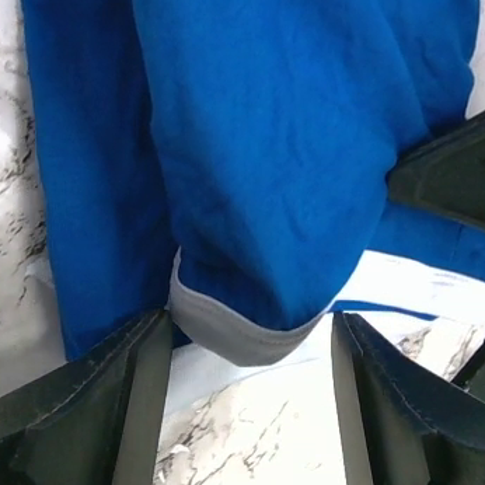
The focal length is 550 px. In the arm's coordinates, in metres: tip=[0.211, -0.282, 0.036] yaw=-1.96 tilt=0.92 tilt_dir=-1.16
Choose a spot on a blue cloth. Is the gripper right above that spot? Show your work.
Blue cloth: pixel (237, 67)
Spot straight below the gripper: (250, 325)
Offset right in the image ≈ 0.002 m
Offset up in the image ≈ 0.067 m
Image right, in the arm's axes = (cos(yaw), sin(yaw)) = (cos(-1.96), sin(-1.96)) = (-0.379, -0.925)
Image up, in the arm's axes = (-sin(yaw), cos(yaw)) = (0.925, -0.379)
Move = offset right × image right + offset up × image up = 0.002 × (-0.379, -0.925) + 0.067 × (0.925, -0.379) = (0.061, -0.027) m
Goal = tip + move = (0.211, -0.282) + (0.061, -0.027) = (0.272, -0.309) m
Length of the move = √(0.061² + (-0.027)²) = 0.067 m
Lined up (within 0.02 m)? 0.067 ≥ 0.02, so no
